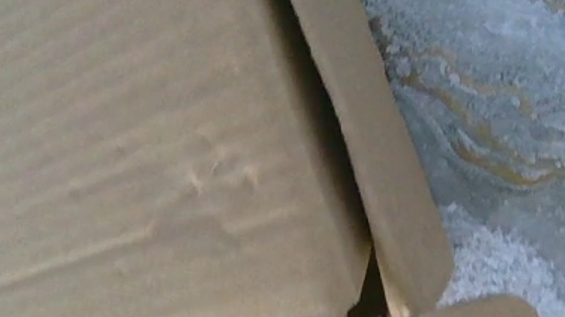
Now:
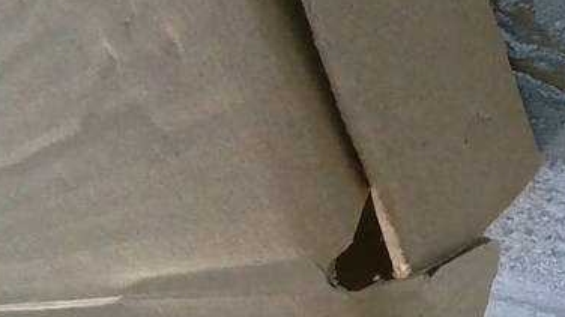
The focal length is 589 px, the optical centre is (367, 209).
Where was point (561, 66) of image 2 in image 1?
[505, 164]
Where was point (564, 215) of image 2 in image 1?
[498, 266]
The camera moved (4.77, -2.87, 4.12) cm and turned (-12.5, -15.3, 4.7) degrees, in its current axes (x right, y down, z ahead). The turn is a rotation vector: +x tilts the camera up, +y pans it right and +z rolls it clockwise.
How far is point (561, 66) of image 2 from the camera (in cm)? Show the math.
In image 1: (505, 164)
Lens distortion: small
Without the rotation = (505, 164) rotated by (12.5, 15.3, -4.7) degrees = (688, -3)
Disparity in x = 688 − 561 = 127 px
Pixels from centre = 688 − 367 = 321 px
Depth = (focal length × move right − pixels from centre × move ahead) ÷ disparity = (589 × 4.77 − 321 × 4.12) ÷ 127 = (2809.53 − 1322.52) ÷ 127 = 1487.01 ÷ 127 = 11.7 cm
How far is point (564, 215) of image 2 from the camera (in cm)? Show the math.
In image 1: (498, 266)
Lens distortion: small
Without the rotation = (498, 266) rotated by (12.5, 15.3, -4.7) degrees = (679, 116)
Disparity in x = 679 − 564 = 115 px
Pixels from centre = 679 − 367 = 312 px
Depth = (focal length × move right − pixels from centre × move ahead) ÷ disparity = (589 × 4.77 − 312 × 4.12) ÷ 115 = (2809.53 − 1285.44) ÷ 115 = 1524.09 ÷ 115 = 13.3 cm
